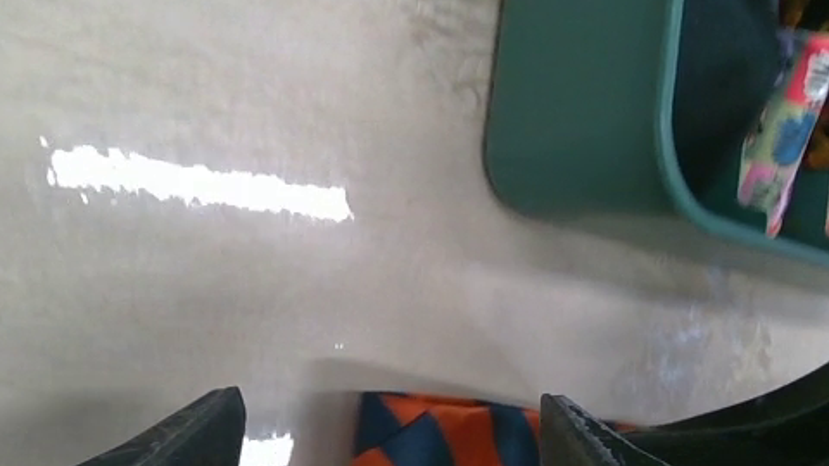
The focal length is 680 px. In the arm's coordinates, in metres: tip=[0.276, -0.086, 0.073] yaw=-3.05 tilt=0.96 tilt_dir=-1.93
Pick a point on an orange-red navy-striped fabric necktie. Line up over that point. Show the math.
Orange-red navy-striped fabric necktie: at (432, 456)
Where the gripper would land: (280, 371)
Gap right in the image ≈ 0.040 m
Gap up in the image ≈ -0.025 m
Image right, in the arm's axes = (cos(yaw), sin(yaw)) = (cos(-3.05), sin(-3.05)) = (-0.996, -0.091)
Image up, in the arm's axes = (-sin(yaw), cos(yaw)) = (0.091, -0.996)
Move = gap right * image right + gap up * image up = 0.040 * (-0.996, -0.091) + (-0.025) * (0.091, -0.996) = (-0.042, 0.021) m
Target = tip + move = (0.276, -0.086) + (-0.042, 0.021) = (0.234, -0.065) m
Length of the move = sqrt((-0.042)^2 + 0.021^2) = 0.047 m
Lined up before the move (within 0.02 m)? 0.047 >= 0.02, so no
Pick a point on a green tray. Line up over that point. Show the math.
Green tray: at (577, 142)
Where the gripper would land: (280, 371)
Gap right in the image ≈ 0.071 m
Gap up in the image ≈ 0.069 m
Image right, in the arm's axes = (cos(yaw), sin(yaw)) = (cos(-3.05), sin(-3.05)) = (-0.996, -0.091)
Image up, in the arm's axes = (-sin(yaw), cos(yaw)) = (0.091, -0.996)
Move = gap right * image right + gap up * image up = 0.071 * (-0.996, -0.091) + 0.069 * (0.091, -0.996) = (-0.064, -0.075) m
Target = tip + move = (0.276, -0.086) + (-0.064, -0.075) = (0.212, -0.161) m
Length of the move = sqrt((-0.064)^2 + (-0.075)^2) = 0.099 m
Lined up before the move (within 0.02 m)? 0.099 >= 0.02, so no
